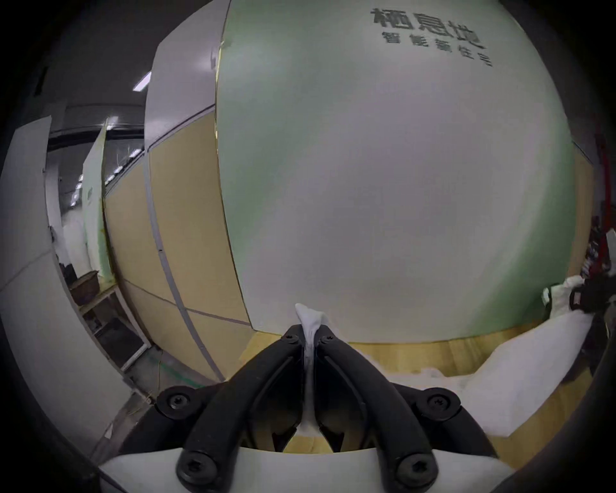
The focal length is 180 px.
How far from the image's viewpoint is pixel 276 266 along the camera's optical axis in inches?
16.90

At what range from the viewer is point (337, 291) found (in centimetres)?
40.9

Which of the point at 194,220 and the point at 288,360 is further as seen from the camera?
the point at 194,220

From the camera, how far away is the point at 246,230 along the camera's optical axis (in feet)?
1.376

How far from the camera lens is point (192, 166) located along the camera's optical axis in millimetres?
408

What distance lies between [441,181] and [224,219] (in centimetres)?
49.6

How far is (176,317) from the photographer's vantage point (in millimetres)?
706

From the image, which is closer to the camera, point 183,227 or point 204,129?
point 204,129

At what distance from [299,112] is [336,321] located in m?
0.490

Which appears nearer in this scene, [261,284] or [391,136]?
[391,136]

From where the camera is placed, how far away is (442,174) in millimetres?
270

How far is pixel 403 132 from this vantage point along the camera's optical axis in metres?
0.267

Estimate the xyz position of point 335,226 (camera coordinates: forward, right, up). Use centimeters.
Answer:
(36.2, 5.4, 4.1)

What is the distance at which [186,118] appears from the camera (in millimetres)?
369

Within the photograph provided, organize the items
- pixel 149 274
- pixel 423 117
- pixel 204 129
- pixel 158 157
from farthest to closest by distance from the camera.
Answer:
1. pixel 149 274
2. pixel 158 157
3. pixel 204 129
4. pixel 423 117

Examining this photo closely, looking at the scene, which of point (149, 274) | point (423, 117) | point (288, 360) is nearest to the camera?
point (288, 360)

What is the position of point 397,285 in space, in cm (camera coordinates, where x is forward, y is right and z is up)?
(36.7, 19.7, -8.5)

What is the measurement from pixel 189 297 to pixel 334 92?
30.92 inches

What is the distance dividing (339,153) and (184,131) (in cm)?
45.4

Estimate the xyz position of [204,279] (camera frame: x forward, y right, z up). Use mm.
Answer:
(529, -337, -106)

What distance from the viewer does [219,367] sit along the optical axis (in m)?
0.768

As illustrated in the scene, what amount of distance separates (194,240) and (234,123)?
35.3cm

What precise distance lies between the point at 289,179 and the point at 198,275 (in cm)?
43.9
